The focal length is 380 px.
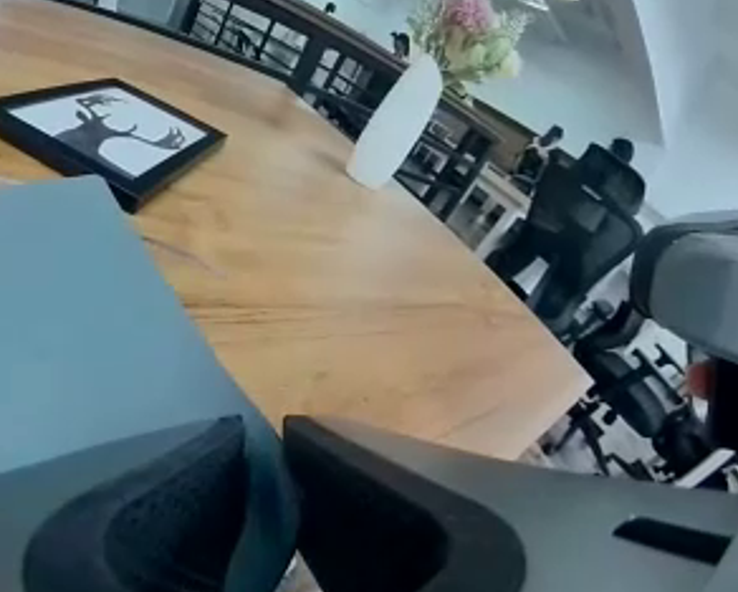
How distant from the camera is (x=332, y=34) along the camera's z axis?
1.04 metres

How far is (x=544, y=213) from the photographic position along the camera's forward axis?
5.729 ft

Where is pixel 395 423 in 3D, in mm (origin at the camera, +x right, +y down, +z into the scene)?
(17, 73, 224)

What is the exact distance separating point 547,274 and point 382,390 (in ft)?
5.37

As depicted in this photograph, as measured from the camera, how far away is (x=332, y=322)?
0.848 ft

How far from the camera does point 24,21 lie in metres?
0.32

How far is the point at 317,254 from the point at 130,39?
0.64m

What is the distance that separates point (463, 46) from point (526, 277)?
143.9 cm

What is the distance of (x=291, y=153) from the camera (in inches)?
19.47

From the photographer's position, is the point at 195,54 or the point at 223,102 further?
the point at 195,54

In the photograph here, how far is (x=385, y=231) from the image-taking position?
46.1 centimetres

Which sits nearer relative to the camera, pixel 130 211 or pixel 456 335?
pixel 130 211

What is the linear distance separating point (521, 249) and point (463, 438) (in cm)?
176.9

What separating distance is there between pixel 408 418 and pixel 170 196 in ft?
0.74

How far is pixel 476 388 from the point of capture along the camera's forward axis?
1.018 ft

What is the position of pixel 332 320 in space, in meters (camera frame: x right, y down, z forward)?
(-0.024, 0.017, 0.261)

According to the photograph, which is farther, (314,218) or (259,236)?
(314,218)

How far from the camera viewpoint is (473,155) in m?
2.15

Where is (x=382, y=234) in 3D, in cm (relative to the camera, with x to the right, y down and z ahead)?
(1.7, -7.2, 44.9)

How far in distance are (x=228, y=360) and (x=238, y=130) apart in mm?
378

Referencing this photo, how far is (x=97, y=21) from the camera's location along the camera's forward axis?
0.51 metres

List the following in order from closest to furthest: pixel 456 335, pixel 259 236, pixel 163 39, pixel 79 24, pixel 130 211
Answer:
pixel 130 211, pixel 259 236, pixel 456 335, pixel 79 24, pixel 163 39

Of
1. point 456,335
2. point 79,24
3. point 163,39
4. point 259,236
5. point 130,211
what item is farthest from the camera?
point 163,39
